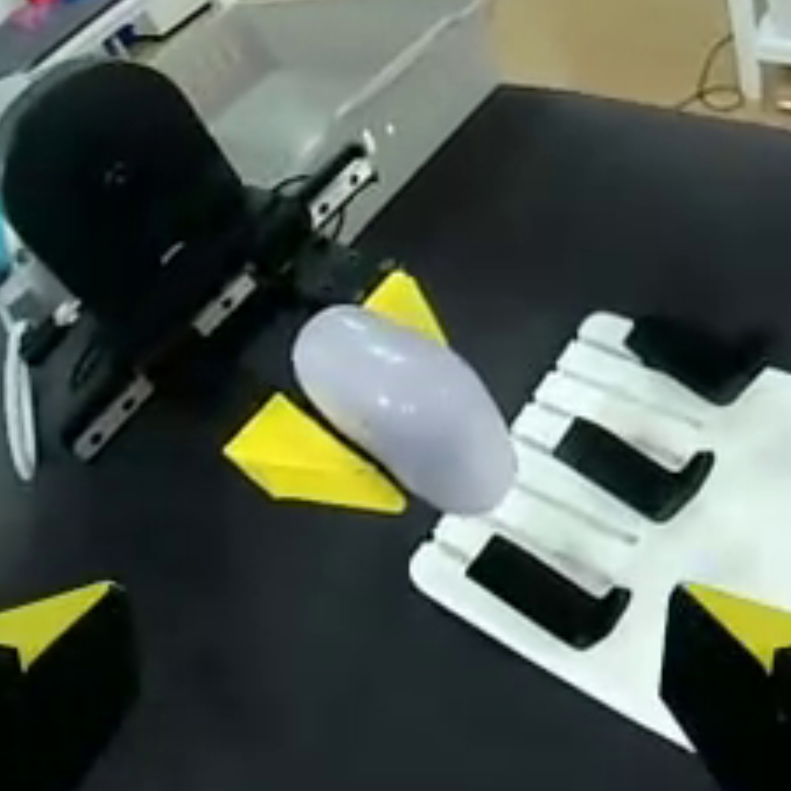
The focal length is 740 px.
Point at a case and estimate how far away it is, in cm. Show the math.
Pixel: (404, 407)
Edges: (309, 319), (506, 486)
Size in the image = √((506 − 309)² + (486 − 319)²) = 258 px
Physical size ≈ 5.5 cm
Distance = focal length × physical size ÷ size in the image = 740 × 5.5 ÷ 258 = 15.8 cm
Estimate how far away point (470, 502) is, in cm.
15.7
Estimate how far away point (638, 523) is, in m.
0.28
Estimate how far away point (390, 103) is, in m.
0.46
